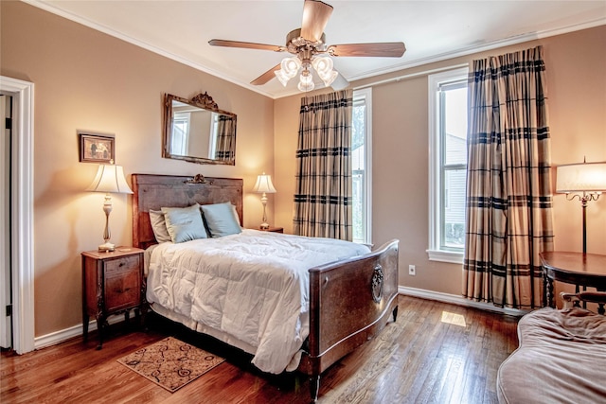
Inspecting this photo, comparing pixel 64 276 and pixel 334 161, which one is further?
pixel 334 161

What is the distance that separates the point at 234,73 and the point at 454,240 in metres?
3.53

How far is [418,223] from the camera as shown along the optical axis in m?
3.64

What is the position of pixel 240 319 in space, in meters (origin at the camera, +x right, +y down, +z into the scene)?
(-0.43, 0.81, 2.08)

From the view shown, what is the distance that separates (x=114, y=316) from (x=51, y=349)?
0.54m

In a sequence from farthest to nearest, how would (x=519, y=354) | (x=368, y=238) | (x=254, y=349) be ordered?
(x=368, y=238) > (x=254, y=349) > (x=519, y=354)

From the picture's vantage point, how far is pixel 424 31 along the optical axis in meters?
2.97

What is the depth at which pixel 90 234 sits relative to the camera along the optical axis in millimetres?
2797

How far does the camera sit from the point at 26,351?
94.1 inches

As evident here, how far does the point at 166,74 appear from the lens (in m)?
3.40

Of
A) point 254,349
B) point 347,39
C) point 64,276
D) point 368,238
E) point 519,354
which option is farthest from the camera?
point 368,238

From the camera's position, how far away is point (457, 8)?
258 cm

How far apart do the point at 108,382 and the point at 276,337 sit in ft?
4.02

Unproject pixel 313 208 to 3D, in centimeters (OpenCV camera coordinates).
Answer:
(16, 10, 434)

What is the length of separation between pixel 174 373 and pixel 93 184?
1732 millimetres

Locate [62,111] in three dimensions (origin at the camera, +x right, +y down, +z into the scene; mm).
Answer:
(-2099, -792, 2609)

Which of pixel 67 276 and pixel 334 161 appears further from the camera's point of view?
pixel 334 161

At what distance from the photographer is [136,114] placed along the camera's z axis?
3154mm

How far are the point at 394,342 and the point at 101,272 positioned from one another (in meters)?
2.54

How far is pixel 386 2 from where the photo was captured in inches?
98.6

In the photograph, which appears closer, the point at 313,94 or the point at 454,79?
the point at 454,79

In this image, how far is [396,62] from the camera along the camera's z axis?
3.65 m

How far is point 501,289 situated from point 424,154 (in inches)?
64.8
